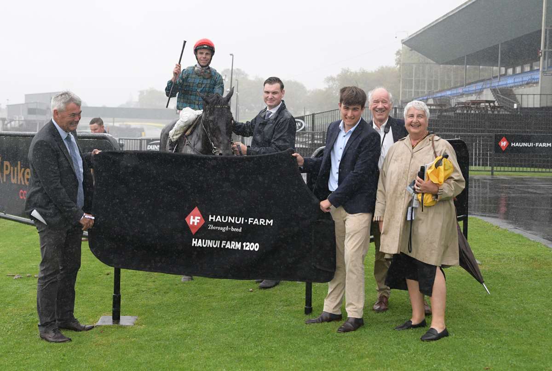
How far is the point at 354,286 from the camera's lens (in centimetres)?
533

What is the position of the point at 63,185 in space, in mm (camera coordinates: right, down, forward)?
(-1818, -2, 5062)

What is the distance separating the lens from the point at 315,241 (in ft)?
17.5

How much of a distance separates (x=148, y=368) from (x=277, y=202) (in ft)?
5.86

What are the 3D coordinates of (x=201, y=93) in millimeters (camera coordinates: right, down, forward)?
(-874, -1080, 6957)

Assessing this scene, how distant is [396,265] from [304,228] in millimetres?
896

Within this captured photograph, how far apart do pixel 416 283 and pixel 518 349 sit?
98 centimetres

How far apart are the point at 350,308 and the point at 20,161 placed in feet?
15.8

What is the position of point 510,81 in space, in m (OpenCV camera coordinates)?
(17.97, -8.02, 45.31)

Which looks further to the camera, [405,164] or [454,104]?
[454,104]

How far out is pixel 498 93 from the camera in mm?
41344

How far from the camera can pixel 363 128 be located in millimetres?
5344

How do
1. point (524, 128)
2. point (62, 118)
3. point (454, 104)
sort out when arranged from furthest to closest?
point (454, 104) → point (524, 128) → point (62, 118)

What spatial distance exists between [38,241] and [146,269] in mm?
5393

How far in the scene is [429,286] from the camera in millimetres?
5027

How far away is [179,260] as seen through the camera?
17.7 feet

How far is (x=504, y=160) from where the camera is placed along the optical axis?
26.4 meters

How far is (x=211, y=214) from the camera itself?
5.31 meters

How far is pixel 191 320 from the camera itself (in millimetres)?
5695

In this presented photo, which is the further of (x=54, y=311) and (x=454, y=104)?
(x=454, y=104)

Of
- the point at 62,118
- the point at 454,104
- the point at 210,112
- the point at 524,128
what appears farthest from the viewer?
the point at 454,104

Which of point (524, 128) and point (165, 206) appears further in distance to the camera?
point (524, 128)

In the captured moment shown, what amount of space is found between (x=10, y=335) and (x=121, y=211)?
4.73 feet
